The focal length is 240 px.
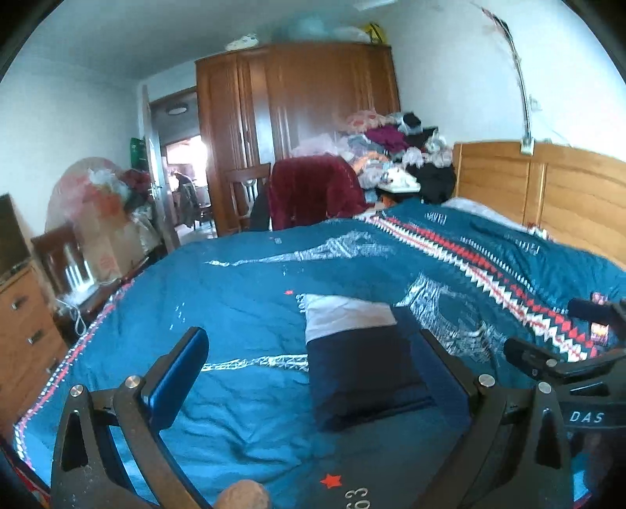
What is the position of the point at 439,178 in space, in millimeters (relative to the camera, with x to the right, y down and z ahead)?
(879, -575, 1398)

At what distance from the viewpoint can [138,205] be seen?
1787 mm

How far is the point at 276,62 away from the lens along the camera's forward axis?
1703 mm

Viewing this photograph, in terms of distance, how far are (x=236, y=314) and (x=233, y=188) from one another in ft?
5.584

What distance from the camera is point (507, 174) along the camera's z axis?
0.914m

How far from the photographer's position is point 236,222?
2.153 m

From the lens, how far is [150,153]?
191.2 cm

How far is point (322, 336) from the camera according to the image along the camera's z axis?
1.660ft

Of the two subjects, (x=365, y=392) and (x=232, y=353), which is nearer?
(x=365, y=392)

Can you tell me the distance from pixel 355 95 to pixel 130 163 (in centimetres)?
251.2

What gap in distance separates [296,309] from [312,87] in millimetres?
2153

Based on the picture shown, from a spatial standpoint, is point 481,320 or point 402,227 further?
point 402,227

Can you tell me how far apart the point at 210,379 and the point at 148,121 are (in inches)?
110.19

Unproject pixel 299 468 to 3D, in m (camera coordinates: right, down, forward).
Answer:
(-0.015, 0.303, 0.262)

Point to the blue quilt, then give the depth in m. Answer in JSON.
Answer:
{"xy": [243, 298], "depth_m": 0.714}

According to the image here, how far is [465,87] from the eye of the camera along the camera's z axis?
41.34 inches

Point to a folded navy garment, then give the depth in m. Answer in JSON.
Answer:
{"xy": [359, 364], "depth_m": 0.414}

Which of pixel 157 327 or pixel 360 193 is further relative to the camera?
pixel 360 193

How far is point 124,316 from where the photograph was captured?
600mm

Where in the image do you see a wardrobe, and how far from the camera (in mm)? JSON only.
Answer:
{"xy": [297, 118], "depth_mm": 1951}
